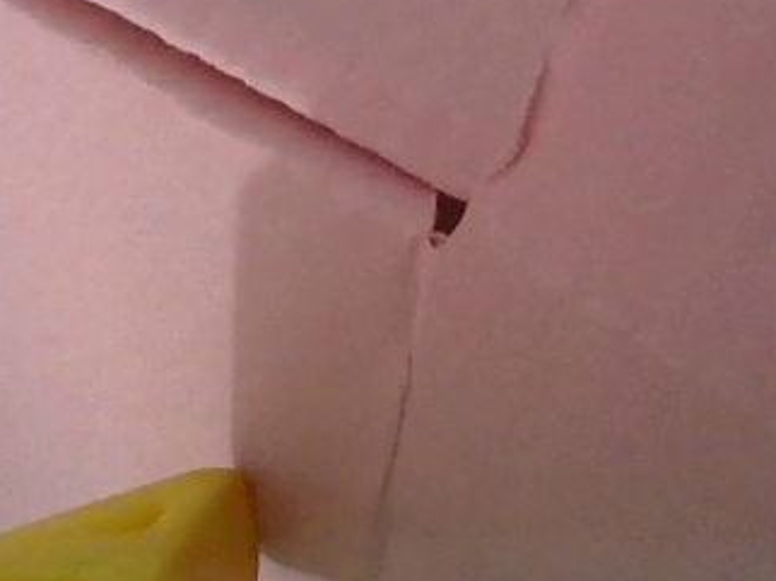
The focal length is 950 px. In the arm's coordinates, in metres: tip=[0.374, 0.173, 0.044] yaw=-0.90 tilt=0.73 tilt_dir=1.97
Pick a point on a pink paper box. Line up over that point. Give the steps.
Pink paper box: pixel (112, 90)
Spot straight below the gripper: (498, 517)
Error right in the image ≈ -0.021 m
Error up in the image ≈ 0.044 m
Image right, in the arm's axes = (cos(yaw), sin(yaw)) = (cos(-0.90), sin(-0.90)) = (0.622, -0.783)
Image up, in the arm's axes = (-sin(yaw), cos(yaw)) = (0.783, 0.622)
Move = error right × image right + error up × image up = -0.021 × (0.622, -0.783) + 0.044 × (0.783, 0.622) = (0.021, 0.044) m
Target = tip + move = (0.374, 0.173) + (0.021, 0.044) = (0.395, 0.217) m
Distance to move = √(0.021² + 0.044²) = 0.049 m
Lined up before the move (within 0.02 m)? 0.049 ≥ 0.02, so no
